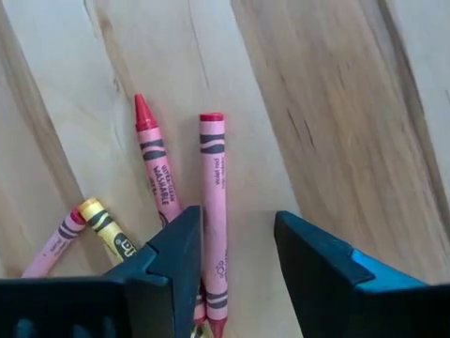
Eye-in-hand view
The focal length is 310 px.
[request] Of the gripper's left or right sides in the wrist camera view, which one has the yellow crayon seen at <101, 222>?
[reply] Left
[request] If this photo were mirrored left-to-right, would the red crayon seen at <214, 118> then appear to the right of the yellow crayon seen at <101, 222>?
[reply] No
